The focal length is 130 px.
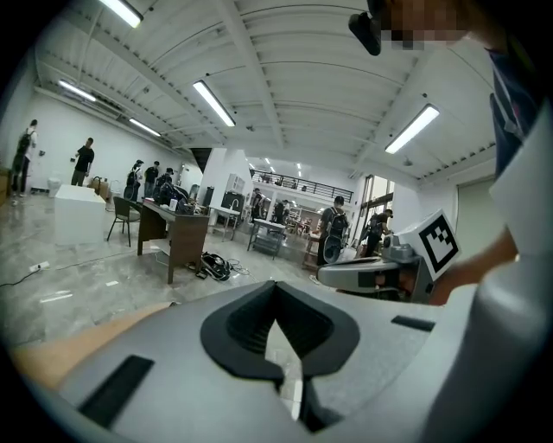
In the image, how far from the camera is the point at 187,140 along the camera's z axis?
367.0cm

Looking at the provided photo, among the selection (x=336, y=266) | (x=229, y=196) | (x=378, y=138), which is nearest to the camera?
(x=336, y=266)

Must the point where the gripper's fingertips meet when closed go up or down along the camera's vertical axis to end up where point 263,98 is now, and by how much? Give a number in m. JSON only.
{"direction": "up", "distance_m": 1.911}

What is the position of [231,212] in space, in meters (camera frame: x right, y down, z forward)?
(-1.085, -0.149, 3.198)

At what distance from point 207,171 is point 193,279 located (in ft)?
11.944

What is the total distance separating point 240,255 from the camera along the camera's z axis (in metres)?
2.560

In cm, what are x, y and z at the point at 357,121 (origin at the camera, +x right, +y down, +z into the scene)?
(143.5, -167.2, 171.7)

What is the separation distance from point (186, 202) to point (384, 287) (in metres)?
1.688

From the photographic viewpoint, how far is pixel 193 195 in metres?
4.579

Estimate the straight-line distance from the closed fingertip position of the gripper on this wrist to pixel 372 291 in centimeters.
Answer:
11.8

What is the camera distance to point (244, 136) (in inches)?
128.17

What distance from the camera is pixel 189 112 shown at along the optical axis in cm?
212.2

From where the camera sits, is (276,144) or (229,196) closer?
(276,144)

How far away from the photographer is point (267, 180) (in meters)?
5.119

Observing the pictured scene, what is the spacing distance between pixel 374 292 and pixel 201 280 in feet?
5.546

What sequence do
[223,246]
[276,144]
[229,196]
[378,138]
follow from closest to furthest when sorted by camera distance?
[378,138] → [223,246] → [276,144] → [229,196]

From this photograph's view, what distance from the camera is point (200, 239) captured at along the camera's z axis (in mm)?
1397

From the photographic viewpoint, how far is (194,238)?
51.71 inches

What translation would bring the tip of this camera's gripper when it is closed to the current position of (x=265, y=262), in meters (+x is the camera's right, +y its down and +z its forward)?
(-0.181, 0.854, 2.473)

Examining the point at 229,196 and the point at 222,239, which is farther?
the point at 229,196

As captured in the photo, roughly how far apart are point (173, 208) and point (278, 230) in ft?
7.275

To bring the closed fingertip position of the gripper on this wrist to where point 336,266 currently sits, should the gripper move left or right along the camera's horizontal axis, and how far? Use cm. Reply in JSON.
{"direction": "right", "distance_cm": 7.9}

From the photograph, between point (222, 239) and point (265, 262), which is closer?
point (265, 262)

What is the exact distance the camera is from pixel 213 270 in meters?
1.529

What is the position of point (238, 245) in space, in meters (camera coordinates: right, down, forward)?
(-0.911, 0.683, 3.191)

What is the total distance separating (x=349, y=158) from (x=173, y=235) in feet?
12.299

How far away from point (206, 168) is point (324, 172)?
446.1 cm
